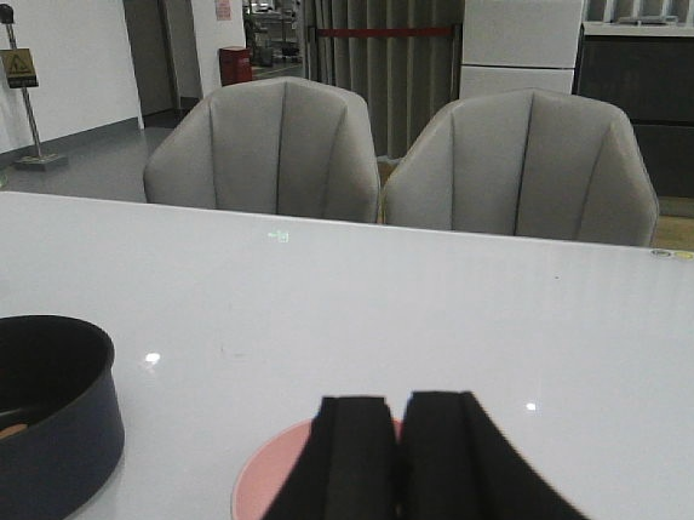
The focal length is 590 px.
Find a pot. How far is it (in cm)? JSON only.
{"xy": [47, 424], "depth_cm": 36.6}
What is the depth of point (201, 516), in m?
0.409
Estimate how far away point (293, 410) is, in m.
0.513
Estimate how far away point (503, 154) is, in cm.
114.8
